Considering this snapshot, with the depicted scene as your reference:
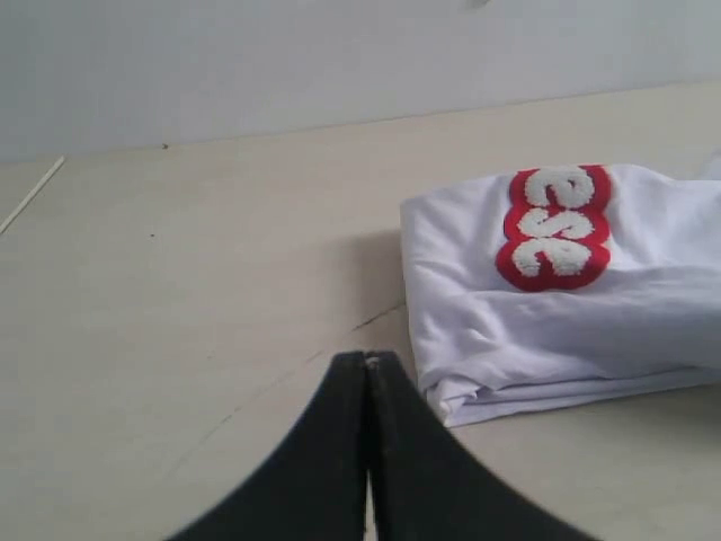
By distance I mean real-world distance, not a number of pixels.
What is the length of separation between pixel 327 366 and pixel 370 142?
0.34 meters

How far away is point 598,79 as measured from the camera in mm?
669

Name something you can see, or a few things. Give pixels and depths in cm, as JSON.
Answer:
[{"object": "T-shirt", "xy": [586, 327], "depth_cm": 32.7}, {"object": "table", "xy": [377, 318], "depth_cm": 39.2}, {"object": "logo", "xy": [554, 228], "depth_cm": 38.4}]

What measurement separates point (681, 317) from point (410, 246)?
0.580ft

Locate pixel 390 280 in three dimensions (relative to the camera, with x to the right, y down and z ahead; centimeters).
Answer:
(2.5, 2.7, 42.6)

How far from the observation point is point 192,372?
371 mm

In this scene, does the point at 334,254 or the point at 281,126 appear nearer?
the point at 334,254

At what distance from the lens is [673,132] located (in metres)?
0.57

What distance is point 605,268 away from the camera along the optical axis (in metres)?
0.34

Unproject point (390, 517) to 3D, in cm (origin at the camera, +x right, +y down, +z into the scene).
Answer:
(0.4, 3.1, 6.5)

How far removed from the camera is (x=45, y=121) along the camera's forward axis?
666mm

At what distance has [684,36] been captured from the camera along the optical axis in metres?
0.64

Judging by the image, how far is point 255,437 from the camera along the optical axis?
32.2 cm

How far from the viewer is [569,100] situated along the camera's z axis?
67.1 cm

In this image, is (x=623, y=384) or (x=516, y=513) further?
(x=623, y=384)

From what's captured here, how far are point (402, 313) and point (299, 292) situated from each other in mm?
85

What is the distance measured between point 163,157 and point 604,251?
513 millimetres
